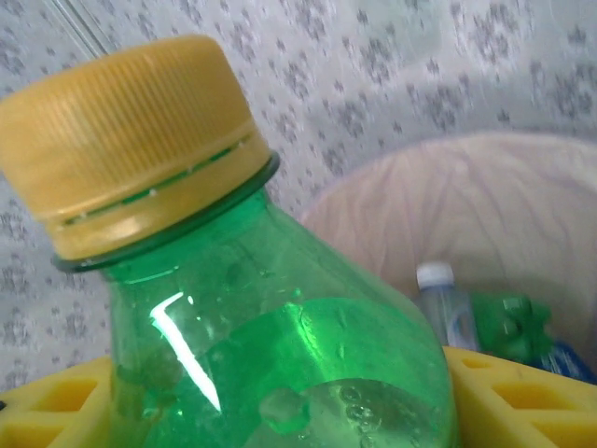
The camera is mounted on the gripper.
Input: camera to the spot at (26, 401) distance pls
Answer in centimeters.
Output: Around 6.4 centimetres.
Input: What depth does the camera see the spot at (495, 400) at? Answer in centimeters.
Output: Around 6.2 centimetres.
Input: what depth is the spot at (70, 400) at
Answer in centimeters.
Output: Approximately 6.4 centimetres.
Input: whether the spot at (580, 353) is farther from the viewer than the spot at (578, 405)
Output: yes
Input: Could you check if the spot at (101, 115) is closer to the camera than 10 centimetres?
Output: yes
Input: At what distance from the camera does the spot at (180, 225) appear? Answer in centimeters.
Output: I'd say 6.6 centimetres.
